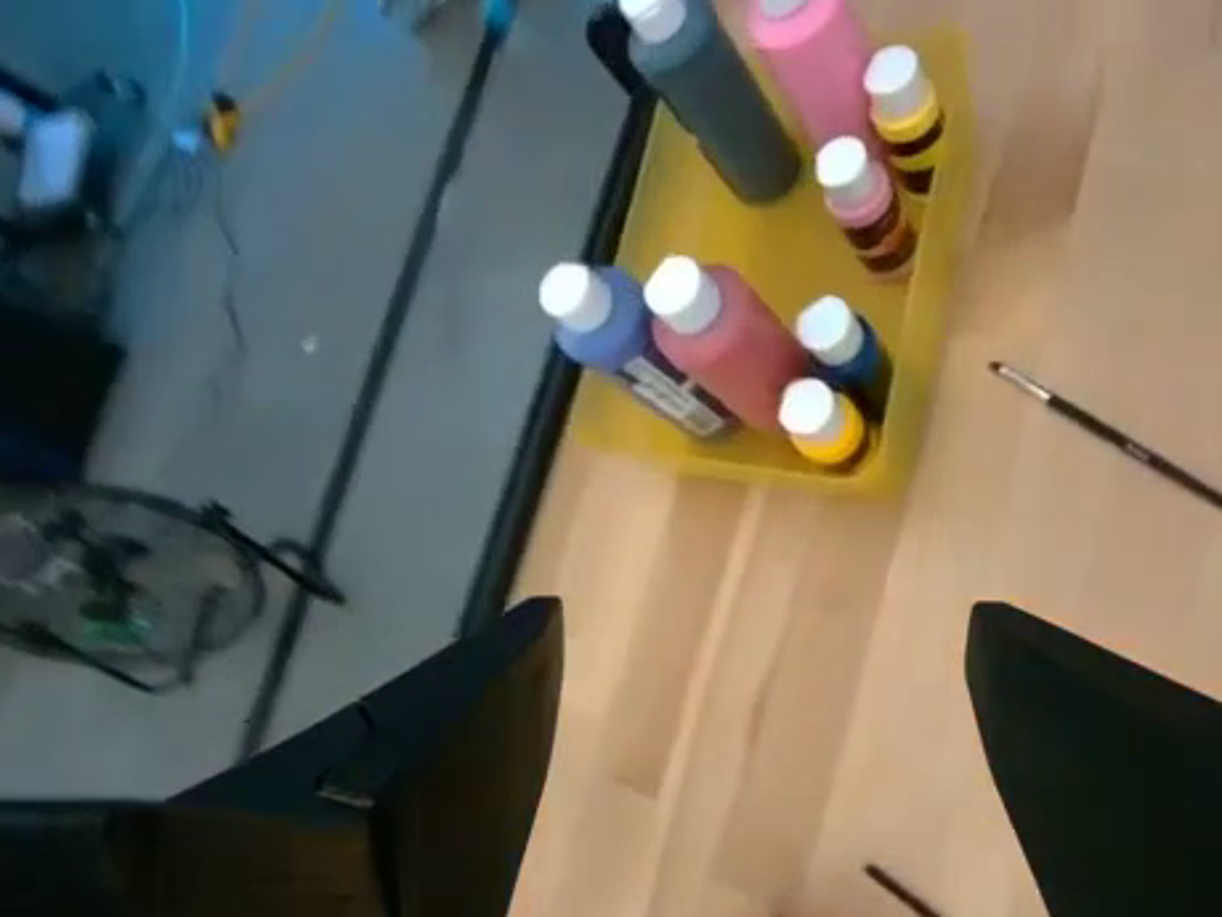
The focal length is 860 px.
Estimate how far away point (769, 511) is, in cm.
50.0
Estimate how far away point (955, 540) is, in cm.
44.6
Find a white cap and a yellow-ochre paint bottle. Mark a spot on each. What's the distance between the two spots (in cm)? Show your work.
White cap: at (684, 296), depth ~ 36.4 cm
Yellow-ochre paint bottle: at (907, 118), depth ~ 43.5 cm
Difference in the image plane ~ 15.6 cm
Depth difference = 43.5 - 36.4 = 7.1 cm
Total distance = sqrt(difference in the image plane**2 + depth difference**2) = sqrt(15.6**2 + 7.1**2) = 17.1 cm
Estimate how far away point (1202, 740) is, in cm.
6.9
